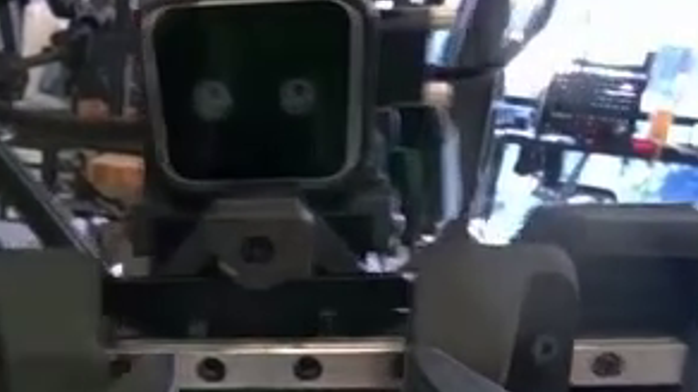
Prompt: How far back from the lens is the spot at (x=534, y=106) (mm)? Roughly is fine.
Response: 3983

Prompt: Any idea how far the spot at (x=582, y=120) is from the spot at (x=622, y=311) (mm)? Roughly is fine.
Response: 3965

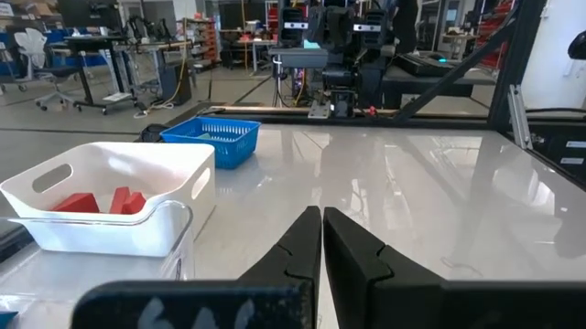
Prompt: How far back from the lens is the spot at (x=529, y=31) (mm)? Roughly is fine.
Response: 591

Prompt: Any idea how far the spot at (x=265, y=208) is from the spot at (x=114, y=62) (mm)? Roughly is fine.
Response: 3925

